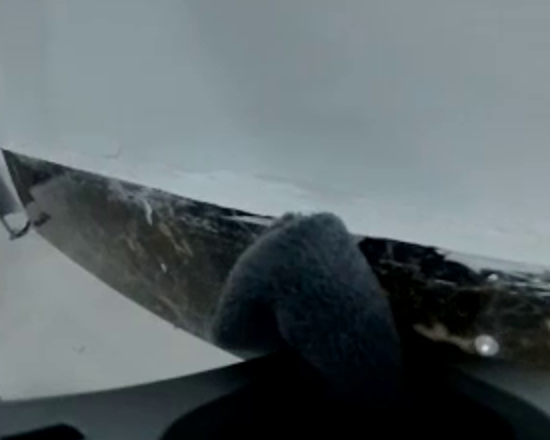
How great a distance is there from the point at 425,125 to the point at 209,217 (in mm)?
101

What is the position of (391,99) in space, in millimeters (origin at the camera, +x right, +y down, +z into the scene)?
(36, -39, 86)

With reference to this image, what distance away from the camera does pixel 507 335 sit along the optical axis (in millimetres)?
84

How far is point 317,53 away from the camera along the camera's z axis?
0.09m

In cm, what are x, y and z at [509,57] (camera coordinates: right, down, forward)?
(6.4, -4.7, 6.1)

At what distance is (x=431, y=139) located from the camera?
3.33 inches

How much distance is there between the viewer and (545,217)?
7.1 cm

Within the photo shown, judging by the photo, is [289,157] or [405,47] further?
[289,157]

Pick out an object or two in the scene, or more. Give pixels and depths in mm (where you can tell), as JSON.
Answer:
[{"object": "dark grey cloth", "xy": [311, 301]}, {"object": "chipped baseboard", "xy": [165, 253], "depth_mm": 180}]

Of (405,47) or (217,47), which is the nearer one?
(405,47)

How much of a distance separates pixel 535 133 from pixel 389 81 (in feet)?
0.16

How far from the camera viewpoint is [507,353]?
9.2cm

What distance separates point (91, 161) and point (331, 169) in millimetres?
175

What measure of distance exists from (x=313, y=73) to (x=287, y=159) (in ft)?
0.11

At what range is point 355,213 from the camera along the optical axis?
0.11 metres

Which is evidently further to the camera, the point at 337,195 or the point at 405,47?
the point at 337,195

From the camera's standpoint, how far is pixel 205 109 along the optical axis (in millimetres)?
131

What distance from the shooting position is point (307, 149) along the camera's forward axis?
0.11 meters
